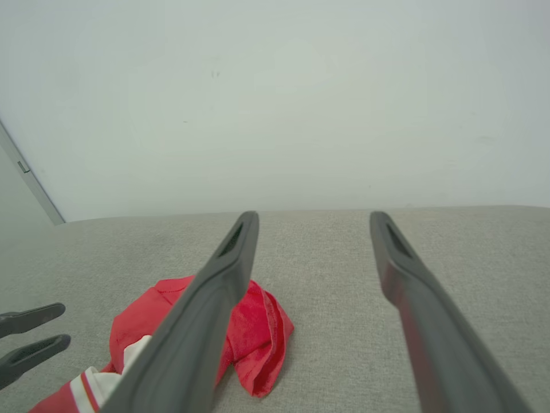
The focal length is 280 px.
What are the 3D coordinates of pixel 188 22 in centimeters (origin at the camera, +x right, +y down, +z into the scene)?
(-17.2, -36.6, 57.1)

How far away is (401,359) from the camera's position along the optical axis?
244mm

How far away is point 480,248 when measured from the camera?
34.1cm

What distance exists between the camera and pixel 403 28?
47.1 centimetres

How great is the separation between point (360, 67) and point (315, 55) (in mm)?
89

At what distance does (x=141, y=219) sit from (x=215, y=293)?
25.04 inches

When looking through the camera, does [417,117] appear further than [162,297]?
Yes

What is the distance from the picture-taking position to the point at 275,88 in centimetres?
58.4

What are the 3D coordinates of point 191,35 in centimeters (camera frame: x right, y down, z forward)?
(-16.8, -34.6, 58.2)

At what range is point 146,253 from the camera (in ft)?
1.60

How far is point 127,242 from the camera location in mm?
533

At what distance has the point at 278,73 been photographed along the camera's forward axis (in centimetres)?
56.8

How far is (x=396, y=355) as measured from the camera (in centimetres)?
24.9

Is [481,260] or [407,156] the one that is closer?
[481,260]

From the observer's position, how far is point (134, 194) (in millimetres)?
831

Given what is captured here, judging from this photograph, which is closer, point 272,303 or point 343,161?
point 272,303

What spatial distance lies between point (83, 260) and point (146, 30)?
1.535 feet

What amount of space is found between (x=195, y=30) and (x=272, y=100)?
20.2 cm

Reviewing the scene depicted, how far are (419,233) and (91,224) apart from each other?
0.68 m

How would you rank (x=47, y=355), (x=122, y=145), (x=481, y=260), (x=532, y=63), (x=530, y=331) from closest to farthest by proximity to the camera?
(x=47, y=355)
(x=530, y=331)
(x=481, y=260)
(x=532, y=63)
(x=122, y=145)

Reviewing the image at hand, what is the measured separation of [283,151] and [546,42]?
536mm

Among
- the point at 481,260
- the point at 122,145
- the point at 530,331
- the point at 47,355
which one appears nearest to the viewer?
the point at 47,355

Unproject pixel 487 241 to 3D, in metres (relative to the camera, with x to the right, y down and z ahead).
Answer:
(0.295, 0.049, 0.353)
